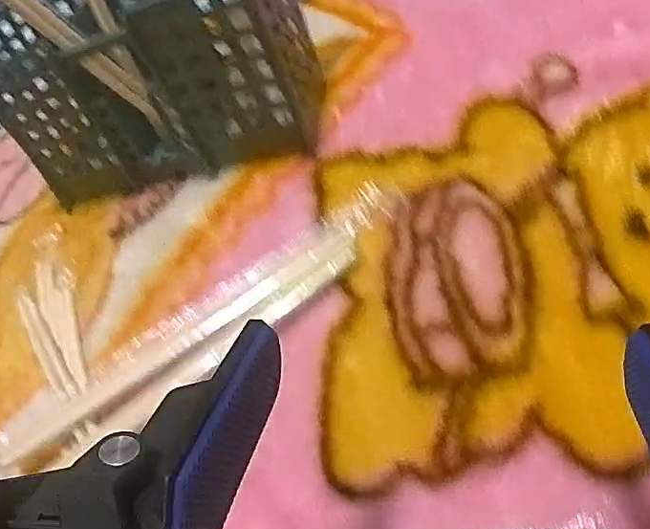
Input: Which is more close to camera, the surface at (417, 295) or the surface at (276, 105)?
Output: the surface at (417, 295)
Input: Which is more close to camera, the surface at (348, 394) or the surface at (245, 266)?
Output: the surface at (348, 394)
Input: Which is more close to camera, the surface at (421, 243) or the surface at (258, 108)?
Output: the surface at (421, 243)
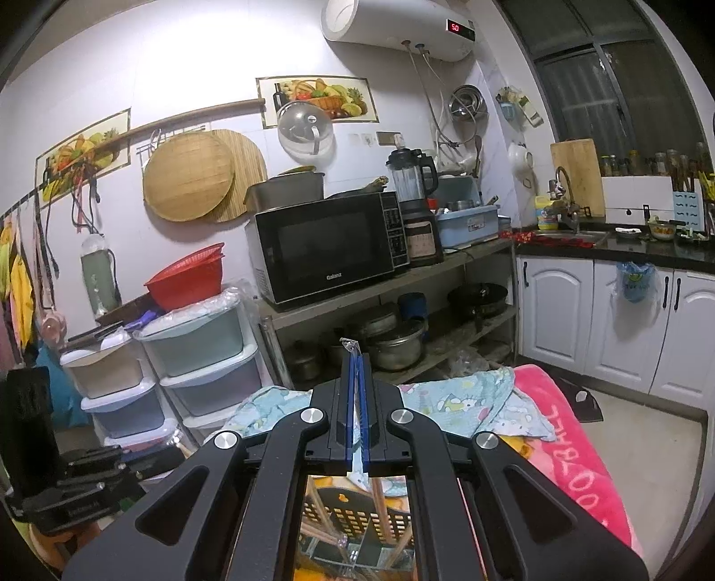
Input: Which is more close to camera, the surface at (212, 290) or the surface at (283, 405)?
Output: the surface at (283, 405)
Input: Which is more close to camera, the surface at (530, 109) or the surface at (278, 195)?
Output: the surface at (278, 195)
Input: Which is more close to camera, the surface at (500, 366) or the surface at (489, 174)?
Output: the surface at (500, 366)
